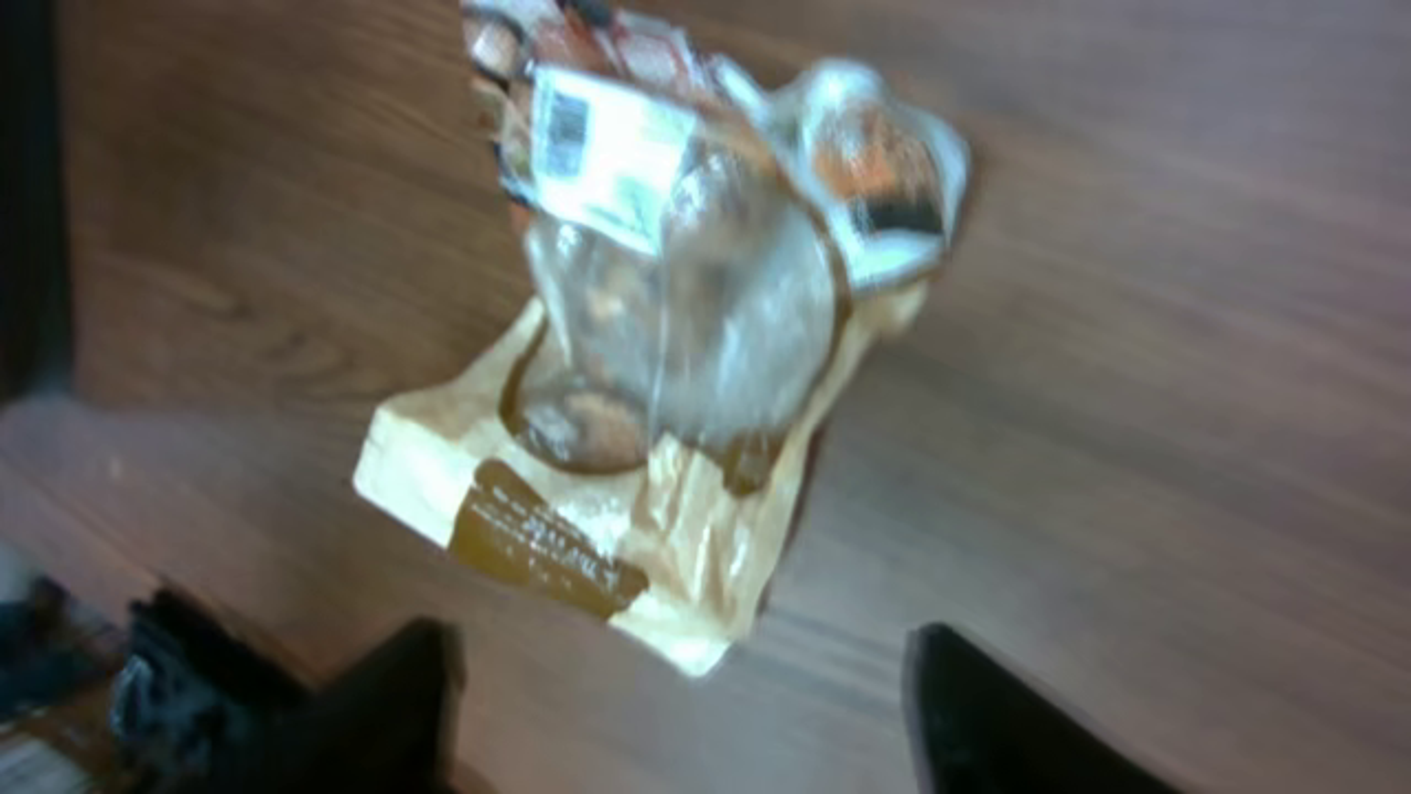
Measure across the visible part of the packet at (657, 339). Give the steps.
Physical size: about 17.8 cm
Edges: (594, 616), (723, 57)
Apparent size = sqrt((723 - 594)^2 + (616 - 57)^2) = 574 px
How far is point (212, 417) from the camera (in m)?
0.363
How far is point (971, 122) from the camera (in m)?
0.193
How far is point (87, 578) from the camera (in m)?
0.458
